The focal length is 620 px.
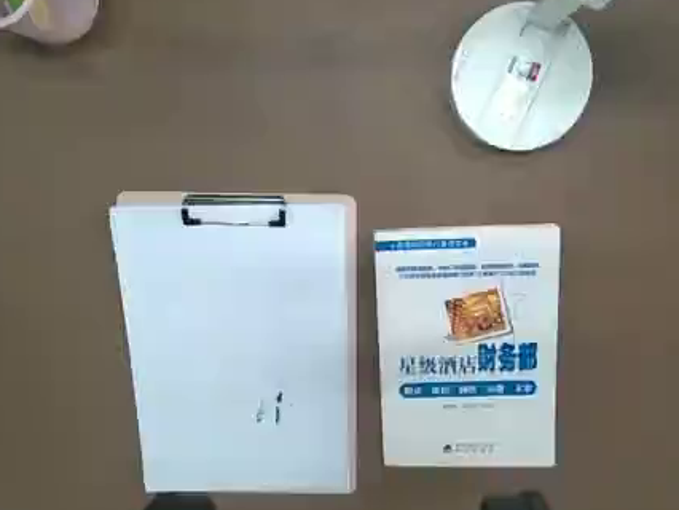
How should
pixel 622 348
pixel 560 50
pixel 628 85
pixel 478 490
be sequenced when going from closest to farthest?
pixel 560 50
pixel 628 85
pixel 622 348
pixel 478 490

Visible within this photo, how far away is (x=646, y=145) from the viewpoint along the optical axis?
1.785ft

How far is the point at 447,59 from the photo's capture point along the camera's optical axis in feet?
1.796

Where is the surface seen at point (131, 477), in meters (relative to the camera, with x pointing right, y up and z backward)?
(-0.220, -0.236, -0.650)

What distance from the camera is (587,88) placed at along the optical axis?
50.5cm

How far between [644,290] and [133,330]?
0.497 meters

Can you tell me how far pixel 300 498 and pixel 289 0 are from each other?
1.581 ft

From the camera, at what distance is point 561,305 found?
0.576 meters

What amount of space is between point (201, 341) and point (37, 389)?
0.183 meters

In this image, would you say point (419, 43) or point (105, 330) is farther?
point (105, 330)

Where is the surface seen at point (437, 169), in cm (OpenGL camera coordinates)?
(9.0, 7.7, -56.5)

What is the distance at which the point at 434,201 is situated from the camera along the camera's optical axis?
570mm

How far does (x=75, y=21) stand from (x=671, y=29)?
50.5 cm

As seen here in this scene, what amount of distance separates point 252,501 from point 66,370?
0.232 m

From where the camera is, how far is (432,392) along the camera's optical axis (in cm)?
59.1

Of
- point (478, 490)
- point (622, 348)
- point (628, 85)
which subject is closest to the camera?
point (628, 85)

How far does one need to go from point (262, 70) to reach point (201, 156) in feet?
0.310

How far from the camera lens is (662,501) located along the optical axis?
0.604m

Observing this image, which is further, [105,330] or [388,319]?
[105,330]

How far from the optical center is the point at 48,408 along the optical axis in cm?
64.4

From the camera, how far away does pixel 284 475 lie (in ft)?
2.069

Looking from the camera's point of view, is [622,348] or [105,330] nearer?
[622,348]

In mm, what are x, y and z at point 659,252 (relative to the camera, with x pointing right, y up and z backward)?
(301, 3, -560)
